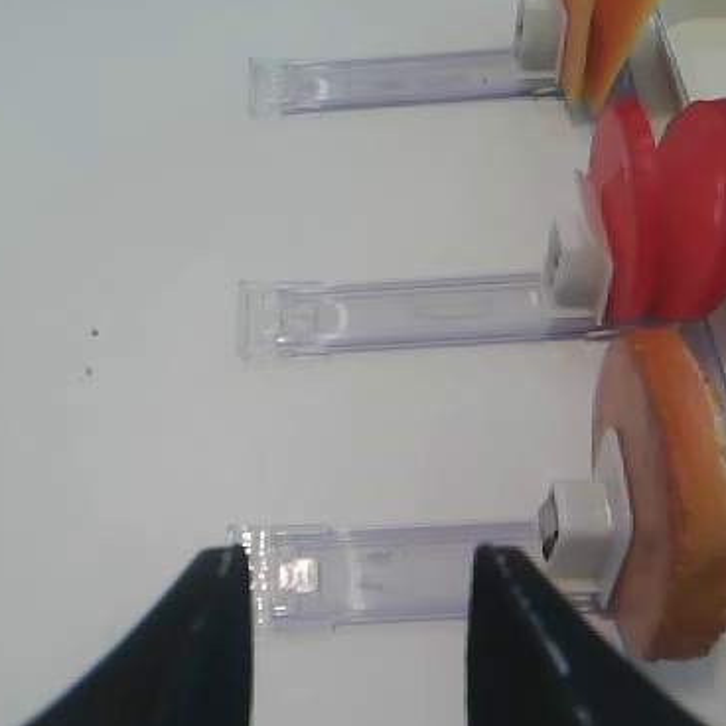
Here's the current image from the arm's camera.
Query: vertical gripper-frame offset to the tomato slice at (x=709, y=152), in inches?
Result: up: 0.6 inches
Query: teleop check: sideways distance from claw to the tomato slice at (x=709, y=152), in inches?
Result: right: 4.9 inches
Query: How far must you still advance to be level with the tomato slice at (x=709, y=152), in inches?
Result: 9.2 inches
